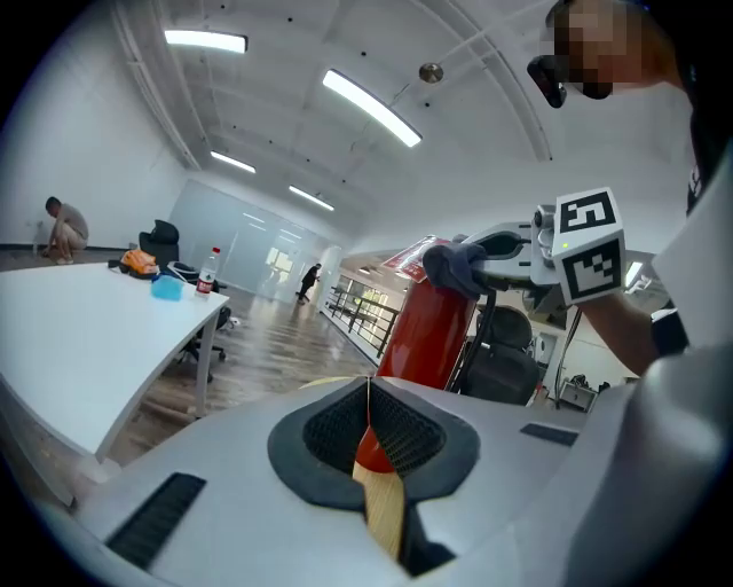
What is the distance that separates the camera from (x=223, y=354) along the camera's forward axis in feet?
4.30

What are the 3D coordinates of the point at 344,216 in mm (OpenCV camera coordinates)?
(-778, -2561, 5426)

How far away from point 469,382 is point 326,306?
481.6 centimetres

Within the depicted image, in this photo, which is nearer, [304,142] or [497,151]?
[497,151]

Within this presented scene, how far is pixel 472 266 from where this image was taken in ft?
0.62

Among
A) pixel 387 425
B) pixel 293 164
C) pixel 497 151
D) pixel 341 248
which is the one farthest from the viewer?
pixel 341 248

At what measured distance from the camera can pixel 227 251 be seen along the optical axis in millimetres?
3869

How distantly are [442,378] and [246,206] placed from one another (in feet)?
18.79

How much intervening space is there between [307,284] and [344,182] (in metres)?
3.03

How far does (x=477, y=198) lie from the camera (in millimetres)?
2162

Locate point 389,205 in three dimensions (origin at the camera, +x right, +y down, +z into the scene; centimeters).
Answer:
(56.7, -222.6, 410.4)

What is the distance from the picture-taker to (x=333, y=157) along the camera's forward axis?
10.975 feet

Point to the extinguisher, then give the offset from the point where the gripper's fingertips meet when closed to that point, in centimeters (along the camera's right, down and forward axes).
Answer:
(430, 334), offset (9.0, 1.1, 15.1)

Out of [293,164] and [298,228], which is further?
[298,228]

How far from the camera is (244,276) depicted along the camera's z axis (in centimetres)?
420.5

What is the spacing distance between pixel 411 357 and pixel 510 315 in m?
0.56

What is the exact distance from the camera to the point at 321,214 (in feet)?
16.38

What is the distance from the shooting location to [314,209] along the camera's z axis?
4.87 m
